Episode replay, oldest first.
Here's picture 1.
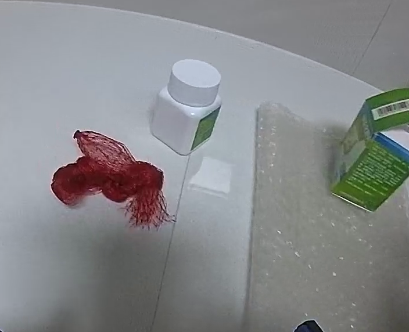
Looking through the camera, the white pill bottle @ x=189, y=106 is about 10 in away.
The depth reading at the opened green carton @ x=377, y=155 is 10 in.
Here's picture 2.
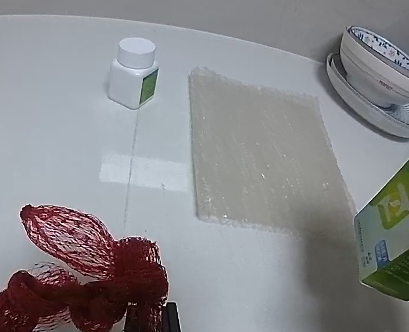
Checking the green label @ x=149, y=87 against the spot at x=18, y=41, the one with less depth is the green label @ x=149, y=87.
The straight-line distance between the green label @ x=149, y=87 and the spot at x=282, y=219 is 7 in.
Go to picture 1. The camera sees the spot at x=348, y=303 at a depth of 9 in.
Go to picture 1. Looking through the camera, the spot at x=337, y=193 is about 12 in away.
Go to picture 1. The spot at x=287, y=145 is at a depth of 13 in.
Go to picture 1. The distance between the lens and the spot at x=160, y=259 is 9 in.
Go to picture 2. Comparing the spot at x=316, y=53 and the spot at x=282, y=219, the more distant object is the spot at x=316, y=53.
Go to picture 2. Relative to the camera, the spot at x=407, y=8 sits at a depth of 20 in.
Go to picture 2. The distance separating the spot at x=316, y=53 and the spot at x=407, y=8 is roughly 8 in.
